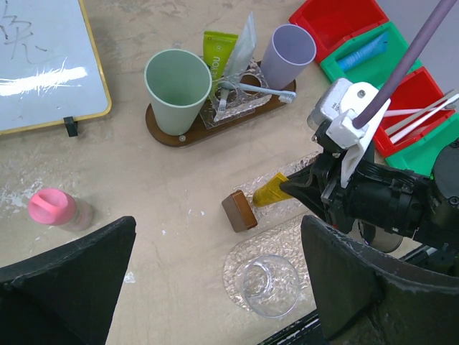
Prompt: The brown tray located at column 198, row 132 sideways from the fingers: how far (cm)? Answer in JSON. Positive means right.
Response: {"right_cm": -5.1}

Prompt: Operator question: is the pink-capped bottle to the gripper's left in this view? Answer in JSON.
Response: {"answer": true}

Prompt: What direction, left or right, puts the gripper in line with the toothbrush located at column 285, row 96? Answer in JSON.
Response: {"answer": "right"}

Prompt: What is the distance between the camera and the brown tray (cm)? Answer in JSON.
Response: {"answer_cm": 48.9}

